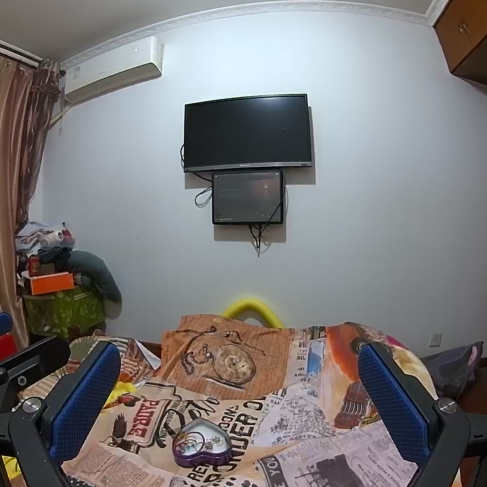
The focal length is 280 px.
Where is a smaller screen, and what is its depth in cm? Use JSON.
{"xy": [248, 198], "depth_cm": 150.2}
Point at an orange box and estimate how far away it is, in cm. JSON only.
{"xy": [51, 283], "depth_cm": 140.4}
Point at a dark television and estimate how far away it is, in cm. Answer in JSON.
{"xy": [248, 133], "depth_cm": 145.3}
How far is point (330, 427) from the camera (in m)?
0.444
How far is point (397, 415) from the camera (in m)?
0.082
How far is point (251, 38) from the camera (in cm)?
141.1
